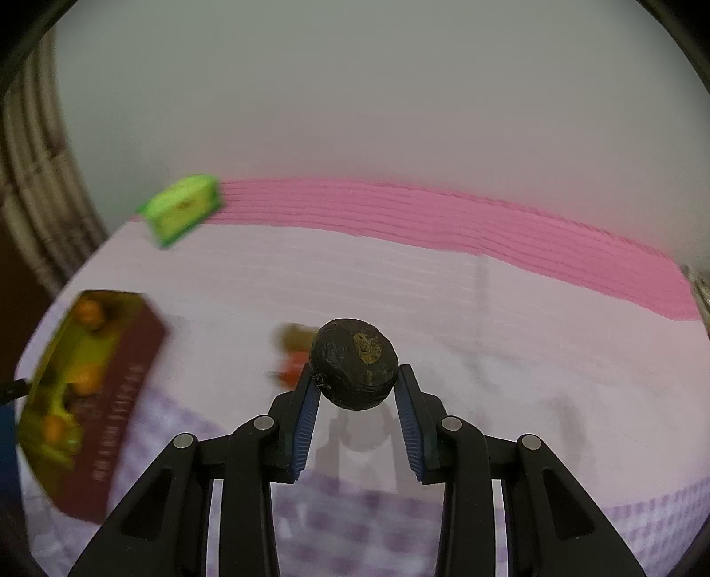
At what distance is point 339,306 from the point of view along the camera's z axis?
0.801 ft

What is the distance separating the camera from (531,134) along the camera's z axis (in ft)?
0.878

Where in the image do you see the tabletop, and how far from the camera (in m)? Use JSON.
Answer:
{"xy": [488, 355], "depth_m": 0.198}

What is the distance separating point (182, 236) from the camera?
362 millimetres

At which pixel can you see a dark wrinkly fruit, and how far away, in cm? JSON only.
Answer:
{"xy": [353, 364], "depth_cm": 10.6}

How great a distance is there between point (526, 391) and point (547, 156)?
32.6 centimetres

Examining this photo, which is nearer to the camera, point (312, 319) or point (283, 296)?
point (312, 319)

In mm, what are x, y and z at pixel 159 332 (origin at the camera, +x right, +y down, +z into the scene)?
(-200, 32, 225)

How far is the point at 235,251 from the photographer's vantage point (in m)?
0.314

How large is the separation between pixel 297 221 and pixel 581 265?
0.384m

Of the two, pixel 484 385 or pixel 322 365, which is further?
pixel 484 385

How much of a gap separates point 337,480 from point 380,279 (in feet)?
0.599

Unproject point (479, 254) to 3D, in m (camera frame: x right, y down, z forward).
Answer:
(0.136, -0.052, 0.280)

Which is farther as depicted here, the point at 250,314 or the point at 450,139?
the point at 450,139

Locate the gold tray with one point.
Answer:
(67, 355)

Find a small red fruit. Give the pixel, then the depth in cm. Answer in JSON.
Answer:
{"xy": [291, 371], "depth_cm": 17.6}

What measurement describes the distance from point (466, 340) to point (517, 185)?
279 mm

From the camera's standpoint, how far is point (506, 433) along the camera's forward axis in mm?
154

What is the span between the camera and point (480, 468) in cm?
5.6

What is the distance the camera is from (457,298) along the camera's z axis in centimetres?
24.1

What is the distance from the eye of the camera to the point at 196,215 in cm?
37.5
